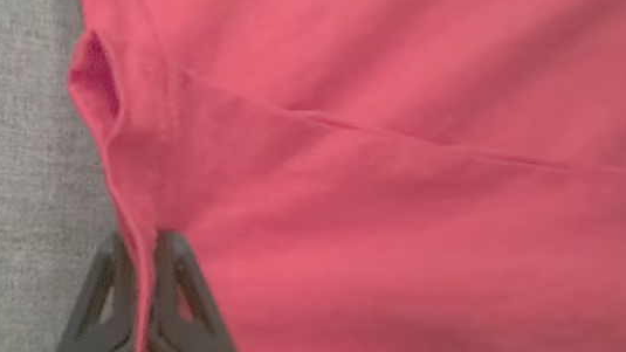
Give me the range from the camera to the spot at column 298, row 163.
14.9 cm.
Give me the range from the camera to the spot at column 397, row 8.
20.6 cm.
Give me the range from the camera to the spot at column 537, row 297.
16.3 cm.
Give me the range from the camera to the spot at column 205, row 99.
13.9 cm.
